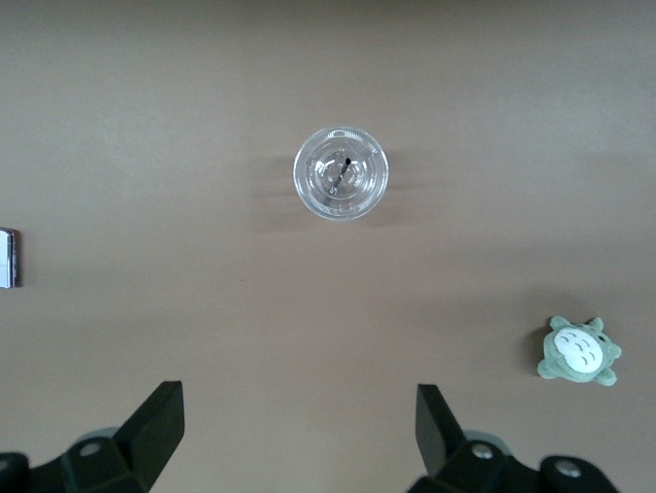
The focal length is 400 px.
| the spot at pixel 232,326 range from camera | 60 centimetres |
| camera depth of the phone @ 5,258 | 57 centimetres |
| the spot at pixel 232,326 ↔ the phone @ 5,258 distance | 34 centimetres |
